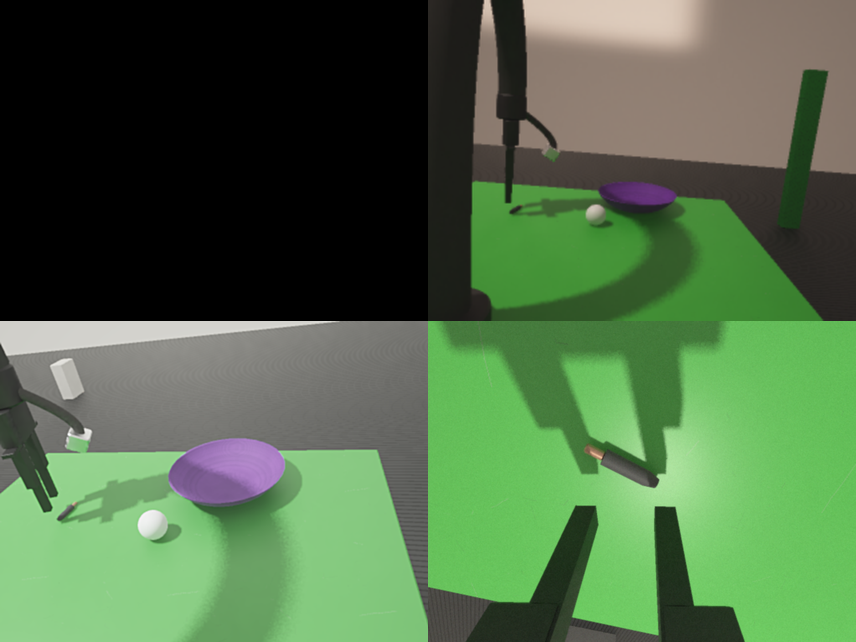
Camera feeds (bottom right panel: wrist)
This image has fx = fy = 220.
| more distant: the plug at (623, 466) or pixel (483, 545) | pixel (483, 545) |
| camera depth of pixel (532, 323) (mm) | 94 |
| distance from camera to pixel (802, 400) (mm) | 110 |
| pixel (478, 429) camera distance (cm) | 11.9 |
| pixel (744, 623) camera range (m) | 0.220 |
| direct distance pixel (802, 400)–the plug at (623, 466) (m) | 0.095 |
